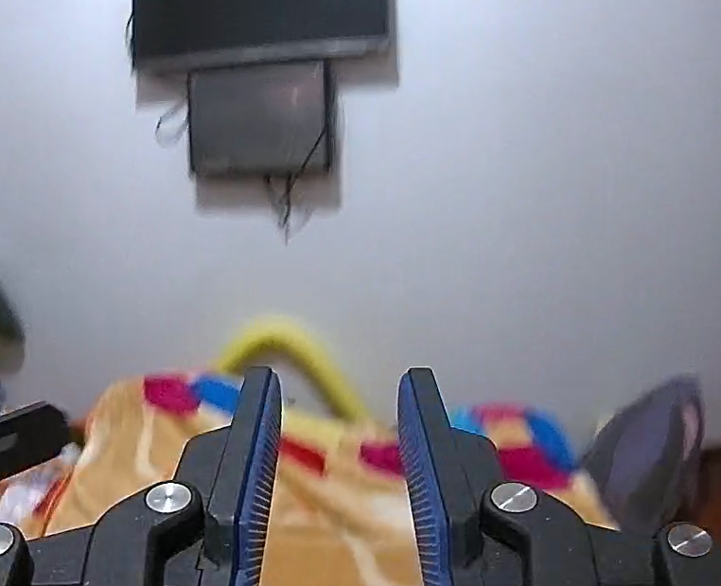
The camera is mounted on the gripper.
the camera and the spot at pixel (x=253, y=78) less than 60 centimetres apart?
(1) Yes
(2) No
2
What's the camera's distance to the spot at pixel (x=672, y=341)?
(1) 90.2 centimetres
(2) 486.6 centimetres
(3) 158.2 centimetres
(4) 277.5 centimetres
3
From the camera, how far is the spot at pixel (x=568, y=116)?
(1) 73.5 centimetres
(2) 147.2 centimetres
2
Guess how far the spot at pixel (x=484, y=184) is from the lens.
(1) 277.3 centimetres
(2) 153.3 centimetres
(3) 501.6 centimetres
2
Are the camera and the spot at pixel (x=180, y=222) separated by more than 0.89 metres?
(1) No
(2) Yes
2
